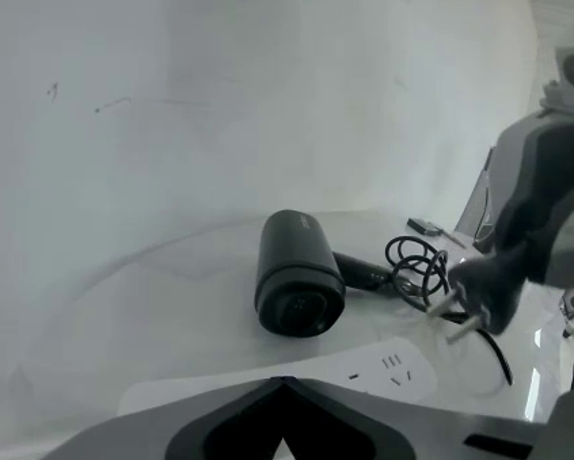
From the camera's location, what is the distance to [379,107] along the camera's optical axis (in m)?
0.398

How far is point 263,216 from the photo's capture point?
38.2 cm

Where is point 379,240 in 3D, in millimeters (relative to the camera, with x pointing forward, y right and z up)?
(373, 175, -16)

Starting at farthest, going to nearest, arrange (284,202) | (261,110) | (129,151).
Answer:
1. (284,202)
2. (261,110)
3. (129,151)

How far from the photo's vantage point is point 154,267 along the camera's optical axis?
21.3 centimetres

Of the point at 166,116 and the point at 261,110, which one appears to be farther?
the point at 261,110

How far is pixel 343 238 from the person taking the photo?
1.158 feet

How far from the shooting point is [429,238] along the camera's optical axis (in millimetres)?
454

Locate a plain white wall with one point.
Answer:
(185, 88)

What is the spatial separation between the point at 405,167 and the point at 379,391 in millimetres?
571

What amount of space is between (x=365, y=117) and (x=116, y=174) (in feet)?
1.444

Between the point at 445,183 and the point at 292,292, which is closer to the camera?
the point at 292,292

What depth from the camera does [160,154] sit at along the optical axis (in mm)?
253

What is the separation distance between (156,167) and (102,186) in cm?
8.0

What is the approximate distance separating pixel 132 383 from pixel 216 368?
65 mm

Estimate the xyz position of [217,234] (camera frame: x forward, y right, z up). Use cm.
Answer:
(30.2, -10.4, -0.4)

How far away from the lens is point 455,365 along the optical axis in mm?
150

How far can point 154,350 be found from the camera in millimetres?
125
